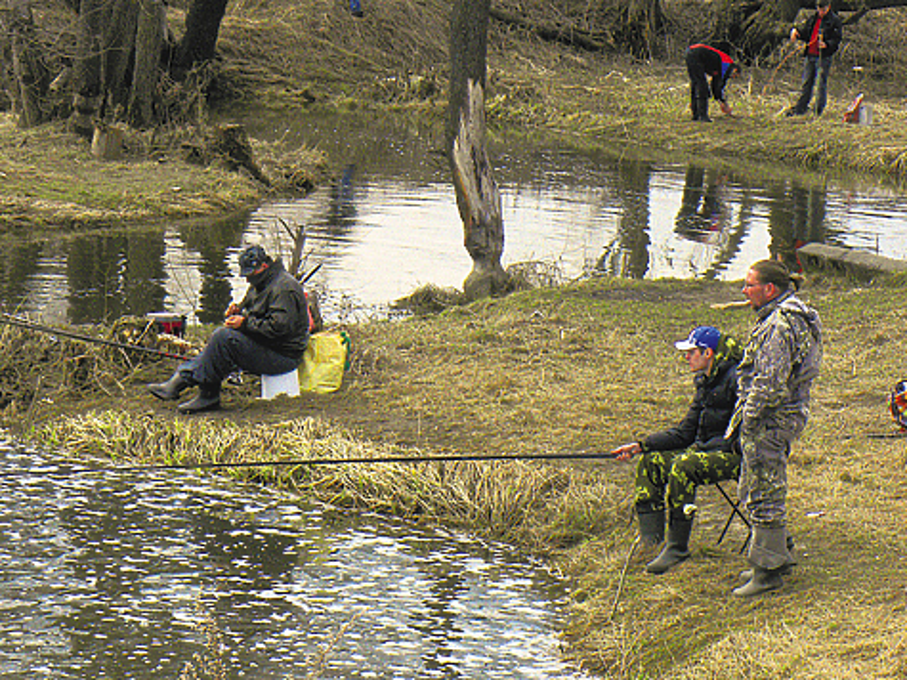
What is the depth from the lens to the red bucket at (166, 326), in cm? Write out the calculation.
Opposite edges: (147, 317), (186, 323)
Actual span across the line of sight ≈ 31.7 cm
Span in pixels = √((186 - 147)² + (323 - 317)²) = 39 px
Focal length ≈ 2450 px
Depth = focal length × actual span / span in pixels = 2450 × 31.7 / 39 = 1991.4 cm
